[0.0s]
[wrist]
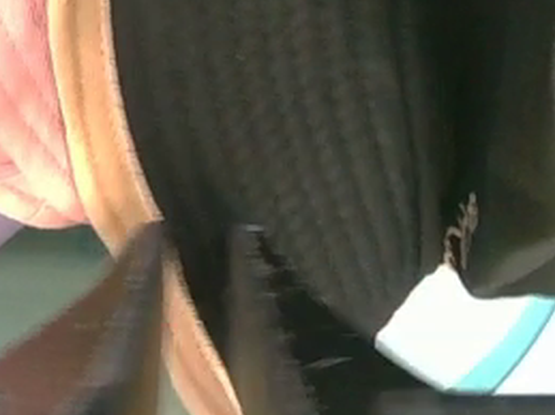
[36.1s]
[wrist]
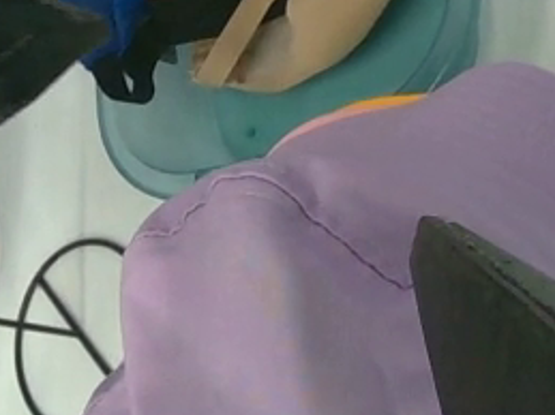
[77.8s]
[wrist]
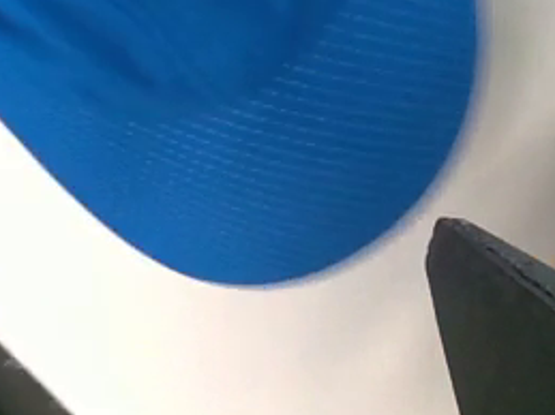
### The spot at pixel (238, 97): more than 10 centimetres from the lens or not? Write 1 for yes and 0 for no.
1

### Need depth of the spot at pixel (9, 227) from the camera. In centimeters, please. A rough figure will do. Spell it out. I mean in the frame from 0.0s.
twenty-one centimetres

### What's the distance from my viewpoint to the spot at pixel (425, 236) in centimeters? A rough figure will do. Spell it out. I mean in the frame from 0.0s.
seventeen centimetres

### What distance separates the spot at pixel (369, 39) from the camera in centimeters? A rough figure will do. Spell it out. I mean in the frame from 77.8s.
twenty-three centimetres

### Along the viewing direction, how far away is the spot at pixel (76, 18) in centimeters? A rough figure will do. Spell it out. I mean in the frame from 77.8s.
twenty-one centimetres

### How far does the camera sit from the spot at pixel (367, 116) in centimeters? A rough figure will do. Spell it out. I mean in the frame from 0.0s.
fifteen centimetres

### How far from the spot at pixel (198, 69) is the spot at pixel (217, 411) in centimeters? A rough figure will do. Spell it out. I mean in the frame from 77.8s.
twenty-three centimetres

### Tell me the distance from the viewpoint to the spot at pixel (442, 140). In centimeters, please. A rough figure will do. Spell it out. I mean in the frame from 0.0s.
sixteen centimetres

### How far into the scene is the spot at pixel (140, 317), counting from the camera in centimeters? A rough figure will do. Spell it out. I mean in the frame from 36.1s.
twenty-four centimetres

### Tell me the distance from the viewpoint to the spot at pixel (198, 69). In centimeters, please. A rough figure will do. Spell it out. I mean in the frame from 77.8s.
twenty-three centimetres

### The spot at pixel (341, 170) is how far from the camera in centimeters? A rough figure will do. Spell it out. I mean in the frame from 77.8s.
twenty-five centimetres

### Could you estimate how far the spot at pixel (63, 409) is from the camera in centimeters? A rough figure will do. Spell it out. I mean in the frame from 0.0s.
seven centimetres

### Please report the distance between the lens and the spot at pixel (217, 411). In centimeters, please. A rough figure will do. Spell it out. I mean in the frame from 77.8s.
forty-one centimetres

